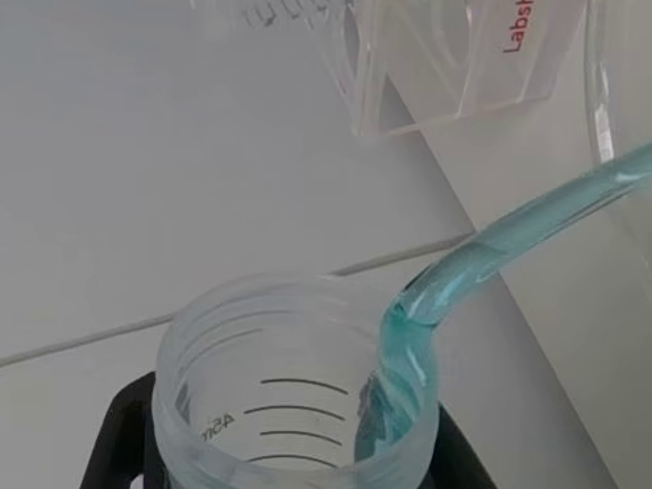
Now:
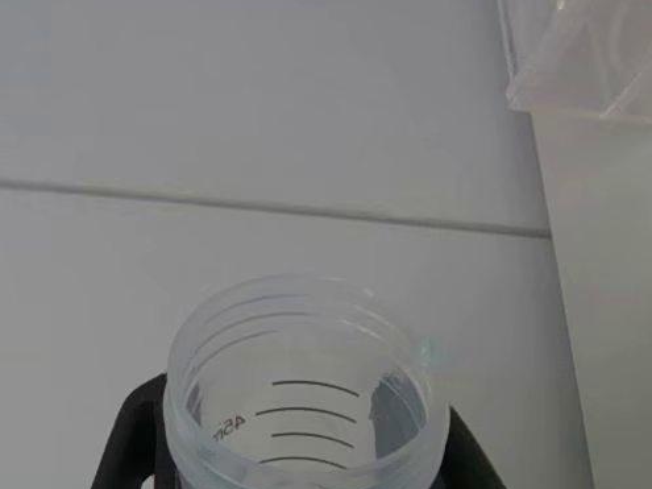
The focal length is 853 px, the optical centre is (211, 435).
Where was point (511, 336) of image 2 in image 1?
[478, 346]
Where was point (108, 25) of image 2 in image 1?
[5, 201]
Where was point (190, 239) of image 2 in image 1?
[134, 366]
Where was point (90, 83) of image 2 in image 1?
[2, 258]
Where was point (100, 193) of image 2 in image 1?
[39, 354]
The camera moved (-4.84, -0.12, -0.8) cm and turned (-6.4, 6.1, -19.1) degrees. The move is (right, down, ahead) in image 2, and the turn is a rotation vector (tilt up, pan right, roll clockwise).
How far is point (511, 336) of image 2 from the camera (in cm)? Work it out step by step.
Match in image 1: (478, 346)
Lens distortion: small
Corrected for the turn = (478, 346) rotated by (6.4, -6.1, 19.1) degrees = (415, 331)
Disparity in x = 415 - 511 = -96 px
Pixels from centre = 415 - 211 = 204 px
Depth = (focal length * move right - pixels from centre * move ahead) / disparity = (853 * (-4.84) - 204 * (-0.8)) / (-96) = (-4128.52 - (-163.2)) / (-96) = -3965.32 / (-96) = 41.3 cm
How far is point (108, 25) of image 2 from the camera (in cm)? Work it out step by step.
Match in image 1: (5, 201)
Lens distortion: small
Corrected for the turn = (5, 201) rotated by (6.4, -6.1, 19.1) degrees = (9, 13)
Disparity in x = 9 - 108 = -99 px
Pixels from centre = 9 - 211 = -202 px
Depth = (focal length * move right - pixels from centre * move ahead) / disparity = (853 * (-4.84) - (-202) * (-0.8)) / (-99) = (-4128.52 - 161.6) / (-99) = -4290.12 / (-99) = 43.3 cm
